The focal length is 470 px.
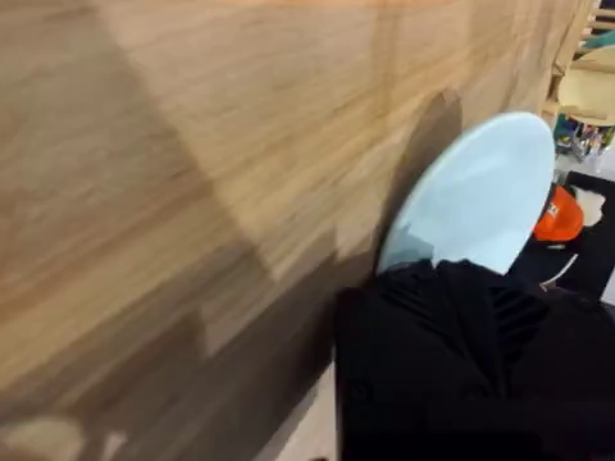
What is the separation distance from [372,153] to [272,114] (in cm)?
5.8

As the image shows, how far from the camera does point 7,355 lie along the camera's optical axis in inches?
2.46

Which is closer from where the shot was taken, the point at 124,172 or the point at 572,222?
the point at 124,172

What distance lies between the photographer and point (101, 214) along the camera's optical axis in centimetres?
6.8

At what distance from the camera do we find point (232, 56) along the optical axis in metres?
0.081

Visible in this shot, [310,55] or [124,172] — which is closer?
[124,172]

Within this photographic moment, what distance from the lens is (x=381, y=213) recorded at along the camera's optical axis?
181 mm

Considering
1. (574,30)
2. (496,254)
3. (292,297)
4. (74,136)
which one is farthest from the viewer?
(574,30)

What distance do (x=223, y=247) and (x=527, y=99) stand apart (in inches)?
15.99

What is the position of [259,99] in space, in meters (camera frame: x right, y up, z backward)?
(-0.009, 0.025, -0.091)

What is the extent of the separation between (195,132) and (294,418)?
0.114 meters

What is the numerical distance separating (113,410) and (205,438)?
3.6cm

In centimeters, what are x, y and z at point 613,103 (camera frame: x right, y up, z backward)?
(36.4, 15.2, -54.2)

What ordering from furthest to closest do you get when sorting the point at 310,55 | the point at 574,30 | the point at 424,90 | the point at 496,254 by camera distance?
the point at 574,30
the point at 496,254
the point at 424,90
the point at 310,55

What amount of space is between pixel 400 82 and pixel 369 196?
0.124 feet

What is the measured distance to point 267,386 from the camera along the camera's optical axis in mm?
133

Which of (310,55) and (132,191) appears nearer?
(132,191)

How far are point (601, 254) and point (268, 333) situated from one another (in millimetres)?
2500

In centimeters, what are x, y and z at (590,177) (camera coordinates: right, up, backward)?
(135.3, 25.4, -218.5)

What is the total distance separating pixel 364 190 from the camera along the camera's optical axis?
15.1 cm

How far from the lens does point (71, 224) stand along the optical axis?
0.065 m

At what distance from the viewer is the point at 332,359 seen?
0.563ft

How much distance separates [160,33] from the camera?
68 millimetres
